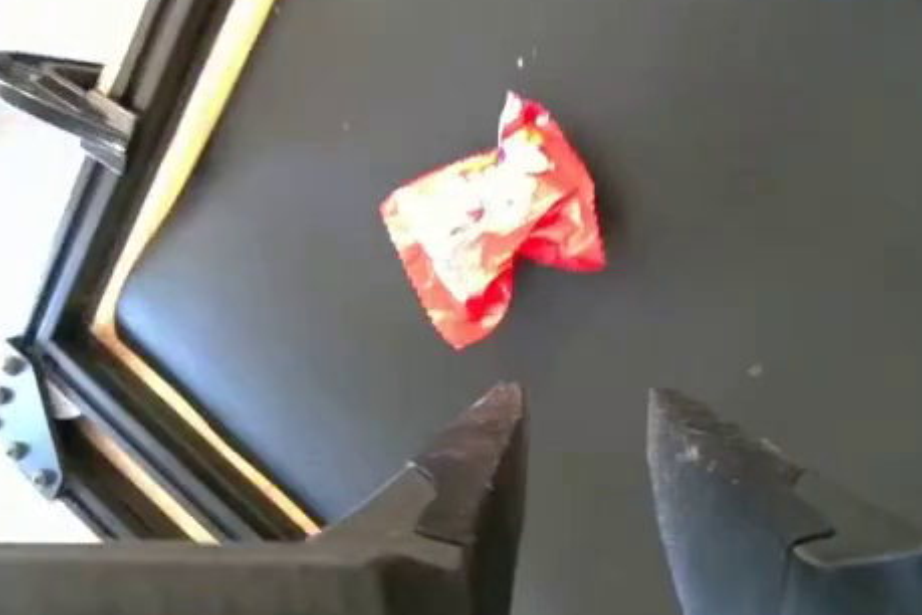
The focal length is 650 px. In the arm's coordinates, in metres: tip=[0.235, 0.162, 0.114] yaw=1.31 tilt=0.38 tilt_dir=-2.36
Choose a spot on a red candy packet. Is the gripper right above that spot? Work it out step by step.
Red candy packet: at (493, 210)
Going straight down, the gripper lands at: (681, 304)
Gap right in the picture ≈ -0.061 m
Gap up in the picture ≈ 0.033 m
Picture right, in the arm's axes = (cos(yaw), sin(yaw)) = (cos(1.31), sin(1.31)) = (0.258, 0.966)
Picture up, in the arm's axes = (-sin(yaw), cos(yaw)) = (-0.966, 0.258)
Move = gap right * picture right + gap up * picture up = -0.061 * (0.258, 0.966) + 0.033 * (-0.966, 0.258) = (-0.048, -0.050) m
Goal = tip + move = (0.235, 0.162) + (-0.048, -0.050) = (0.187, 0.112) m
Distance to move = sqrt((-0.048)^2 + (-0.050)^2) = 0.069 m
Lined up (within 0.02 m)? 0.069 >= 0.02, so no
